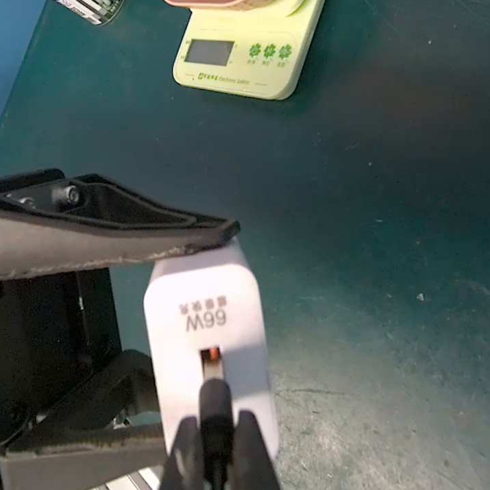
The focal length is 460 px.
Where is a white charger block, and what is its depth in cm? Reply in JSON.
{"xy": [201, 299], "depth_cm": 11.2}
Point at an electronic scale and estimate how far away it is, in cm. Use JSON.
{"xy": [241, 53], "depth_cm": 38.4}
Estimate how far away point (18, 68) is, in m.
0.75
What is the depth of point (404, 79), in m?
0.31
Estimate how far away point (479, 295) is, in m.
0.25
